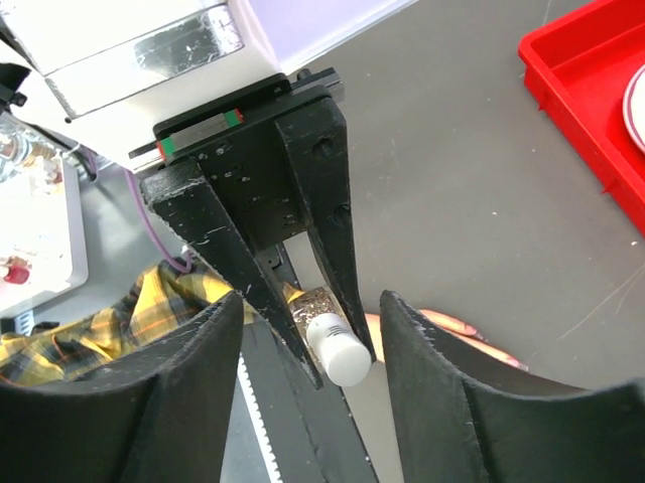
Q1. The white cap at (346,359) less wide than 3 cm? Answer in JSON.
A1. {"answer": true}

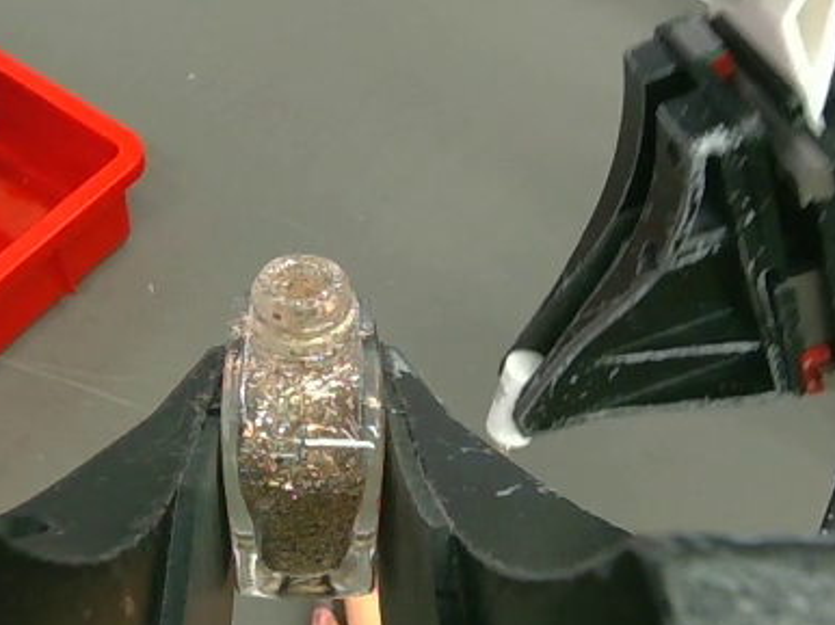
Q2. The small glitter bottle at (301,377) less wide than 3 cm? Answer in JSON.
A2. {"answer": true}

